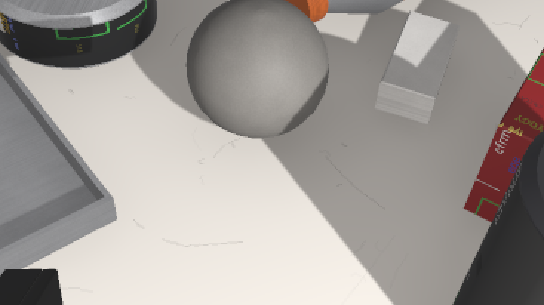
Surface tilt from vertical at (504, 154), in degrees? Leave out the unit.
0
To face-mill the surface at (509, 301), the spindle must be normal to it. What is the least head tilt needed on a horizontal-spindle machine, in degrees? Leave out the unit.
0
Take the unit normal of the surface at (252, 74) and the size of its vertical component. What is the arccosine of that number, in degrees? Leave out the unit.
51
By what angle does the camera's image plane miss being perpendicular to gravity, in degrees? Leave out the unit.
40
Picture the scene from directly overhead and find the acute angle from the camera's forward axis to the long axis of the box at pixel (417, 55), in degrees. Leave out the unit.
17
